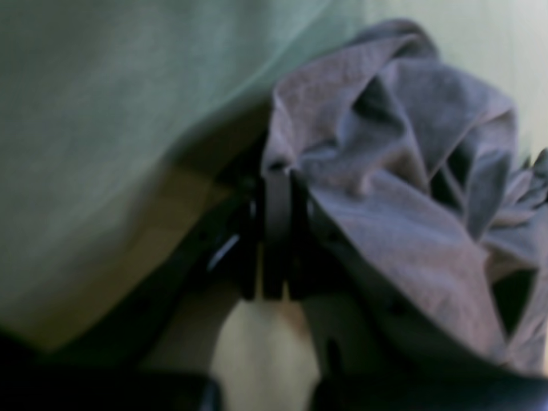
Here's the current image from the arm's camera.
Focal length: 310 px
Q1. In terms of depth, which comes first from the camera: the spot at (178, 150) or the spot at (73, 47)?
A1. the spot at (73, 47)

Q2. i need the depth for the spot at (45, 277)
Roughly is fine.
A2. 10 cm

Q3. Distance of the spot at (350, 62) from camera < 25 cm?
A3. yep

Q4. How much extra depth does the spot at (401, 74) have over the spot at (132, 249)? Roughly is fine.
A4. 7 cm

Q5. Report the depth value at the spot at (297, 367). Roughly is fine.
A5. 18 cm

